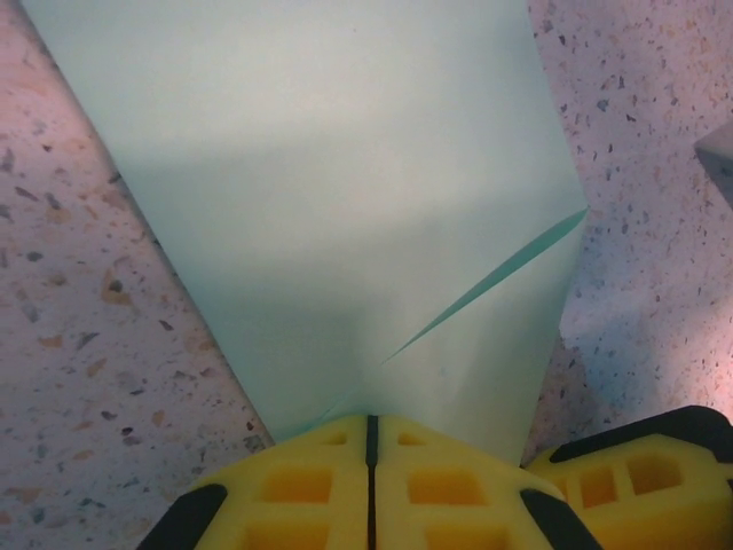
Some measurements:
left-right and up-down from the gripper's centerline to the pale mint-green paper sheet @ <337, 165>:
Left 0.007m and up 0.052m
tool tip to the pale mint-green paper sheet @ <337, 165> along axis:
0.021m
